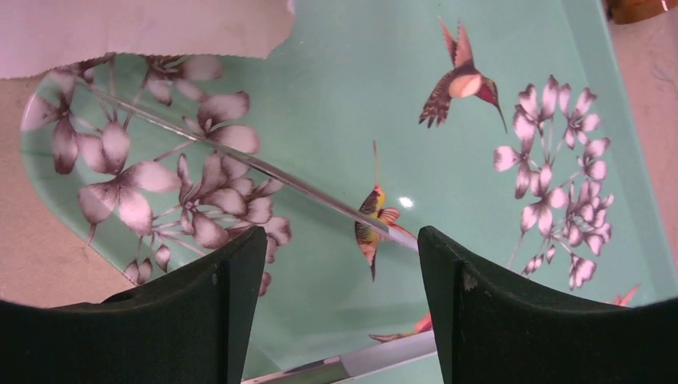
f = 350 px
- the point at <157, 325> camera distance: 63 millimeters
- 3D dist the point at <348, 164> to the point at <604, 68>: 202 millimeters
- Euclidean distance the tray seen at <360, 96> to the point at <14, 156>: 161 millimeters
